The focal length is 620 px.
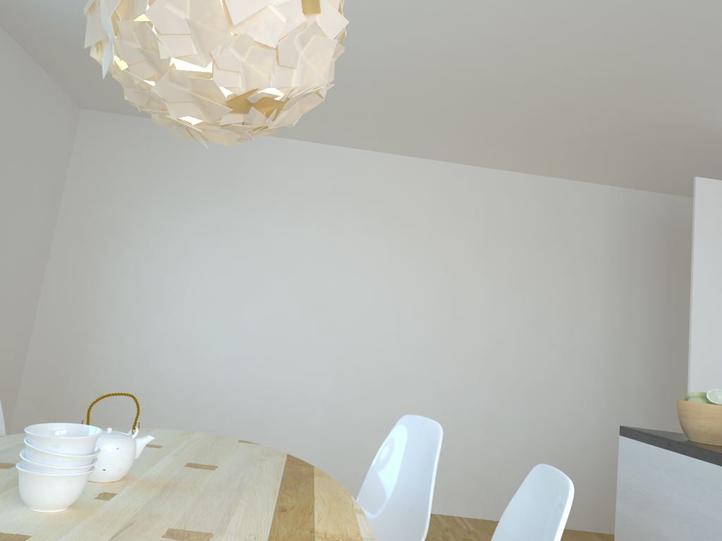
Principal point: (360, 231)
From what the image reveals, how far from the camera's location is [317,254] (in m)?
4.89

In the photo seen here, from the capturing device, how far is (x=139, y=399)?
181 inches

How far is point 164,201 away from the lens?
487 centimetres

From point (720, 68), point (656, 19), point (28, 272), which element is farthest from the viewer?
point (28, 272)

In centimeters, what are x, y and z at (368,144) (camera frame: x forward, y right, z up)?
(491, 6, 69)

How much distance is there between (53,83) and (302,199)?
1960 millimetres

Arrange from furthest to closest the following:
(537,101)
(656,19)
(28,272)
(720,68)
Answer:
(28,272) > (537,101) > (720,68) > (656,19)

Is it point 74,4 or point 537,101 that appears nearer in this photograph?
point 74,4

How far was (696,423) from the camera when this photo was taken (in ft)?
7.41

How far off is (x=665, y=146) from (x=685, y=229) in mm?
1295

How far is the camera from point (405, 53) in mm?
3346

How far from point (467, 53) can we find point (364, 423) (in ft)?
9.29

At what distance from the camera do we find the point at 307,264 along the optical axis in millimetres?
4870

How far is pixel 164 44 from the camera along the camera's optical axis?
1.32 meters

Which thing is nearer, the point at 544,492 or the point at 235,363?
the point at 544,492

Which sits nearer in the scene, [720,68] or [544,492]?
[544,492]

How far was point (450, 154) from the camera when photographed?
4.91 meters

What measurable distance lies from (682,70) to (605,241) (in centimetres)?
217

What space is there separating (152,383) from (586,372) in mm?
3321

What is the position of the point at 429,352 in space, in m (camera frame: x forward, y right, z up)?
(4.82, 0.53, -0.94)

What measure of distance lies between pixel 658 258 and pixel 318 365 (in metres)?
2.89

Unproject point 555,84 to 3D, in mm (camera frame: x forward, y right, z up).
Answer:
(3487, 1089, 818)

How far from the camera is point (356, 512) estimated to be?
5.13ft
